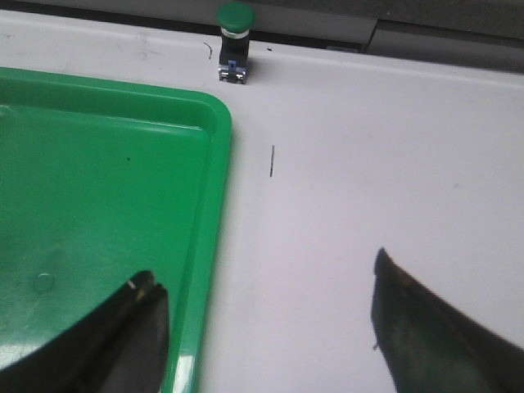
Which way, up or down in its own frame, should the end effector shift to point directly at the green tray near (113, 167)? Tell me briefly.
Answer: It's down in the gripper's frame.
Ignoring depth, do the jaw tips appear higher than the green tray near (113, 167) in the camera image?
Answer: Nope.
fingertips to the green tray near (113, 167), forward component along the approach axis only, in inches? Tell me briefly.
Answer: The green tray is 10.3 in ahead.
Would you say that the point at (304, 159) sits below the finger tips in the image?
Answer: Nope.
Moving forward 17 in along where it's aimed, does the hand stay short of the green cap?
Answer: Nope.
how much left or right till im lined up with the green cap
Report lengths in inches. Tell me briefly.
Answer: It comes to 1.1 in to the left.
